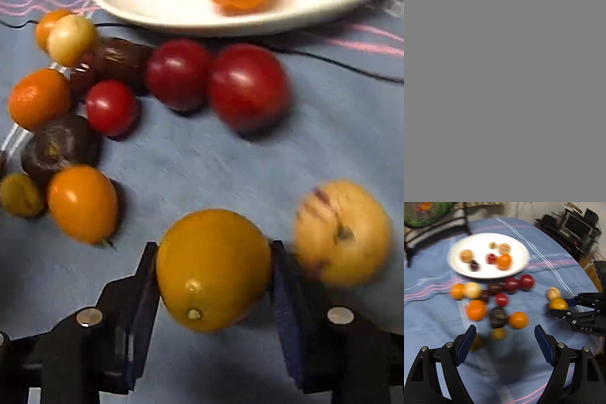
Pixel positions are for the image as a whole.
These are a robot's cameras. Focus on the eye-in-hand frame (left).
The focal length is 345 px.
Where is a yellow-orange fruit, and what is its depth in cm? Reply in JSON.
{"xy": [213, 269], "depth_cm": 9.2}
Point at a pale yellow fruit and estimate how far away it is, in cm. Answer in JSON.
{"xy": [341, 241], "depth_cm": 11.6}
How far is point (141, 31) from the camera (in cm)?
22.9
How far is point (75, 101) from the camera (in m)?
0.21
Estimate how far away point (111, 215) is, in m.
0.16
